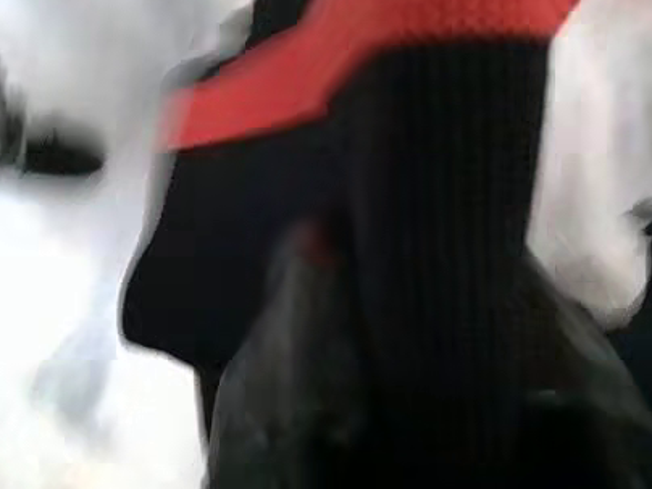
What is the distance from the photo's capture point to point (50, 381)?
815mm

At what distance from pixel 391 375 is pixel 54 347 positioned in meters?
0.826

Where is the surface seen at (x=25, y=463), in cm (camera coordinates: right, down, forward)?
(-36.6, 26.7, 81.6)

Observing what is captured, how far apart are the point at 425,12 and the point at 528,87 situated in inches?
0.57

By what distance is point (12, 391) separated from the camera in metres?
0.808

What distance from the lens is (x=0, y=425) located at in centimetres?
80.8

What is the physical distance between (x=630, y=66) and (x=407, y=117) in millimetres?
992

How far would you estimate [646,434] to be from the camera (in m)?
0.066

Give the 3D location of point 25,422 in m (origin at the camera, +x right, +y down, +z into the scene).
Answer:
(-0.365, 0.215, 0.813)

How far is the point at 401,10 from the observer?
71mm

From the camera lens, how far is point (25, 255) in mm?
790

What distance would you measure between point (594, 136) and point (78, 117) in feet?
2.305

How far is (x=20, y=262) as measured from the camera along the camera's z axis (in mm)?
789

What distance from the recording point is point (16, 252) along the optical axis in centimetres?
78.5

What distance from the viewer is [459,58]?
0.070 m

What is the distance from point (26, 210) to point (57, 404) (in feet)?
0.787

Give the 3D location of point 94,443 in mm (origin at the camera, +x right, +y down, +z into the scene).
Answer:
(-287, 246, 829)
